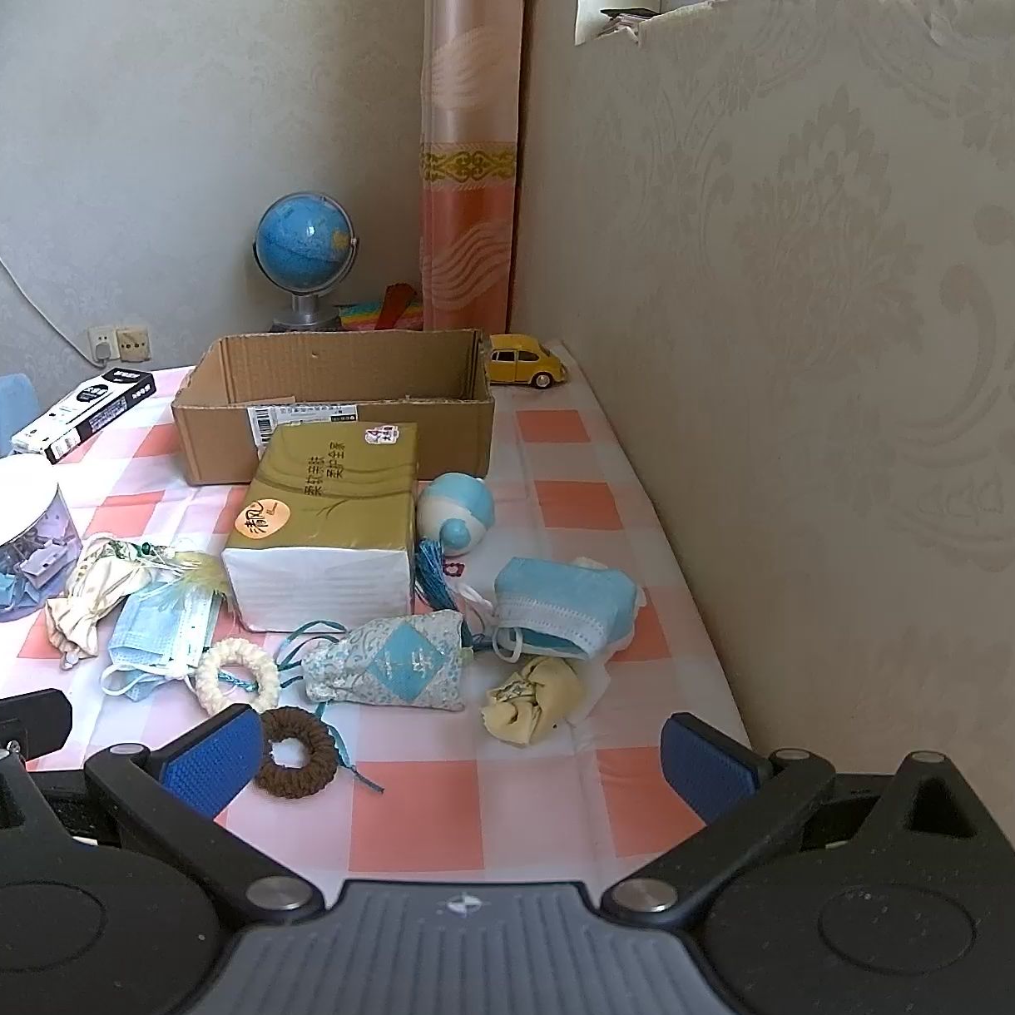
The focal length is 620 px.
Operator: Suppose the image is rotated so its left edge becomes the top edge. Would the brown scrunchie be above or below the yellow cloth knot?
Robot: above
Operator: In a re-render with exponential distance fog, which would show stronger contrast, the yellow toy car or the patterned sachet at (398,662)?
Robot: the patterned sachet
Operator: A crop window is centered on the brown scrunchie. To re-center it on the yellow toy car, which way should it slide, left or right?
Robot: right
Operator: When shrinking the frame from the left edge only, which survives the crop longest, the folded blue mask or the patterned sachet at (398,662)?
Robot: the folded blue mask
Operator: If a cloth were dragged sideways across the view toward the right, which would be the final one it met, the folded blue mask or the patterned sachet at (398,662)?
Robot: the folded blue mask
Operator: Trimming the image upward from its lower edge, which of the yellow cloth knot or the yellow toy car is the first to be trimmed off?
Robot: the yellow cloth knot
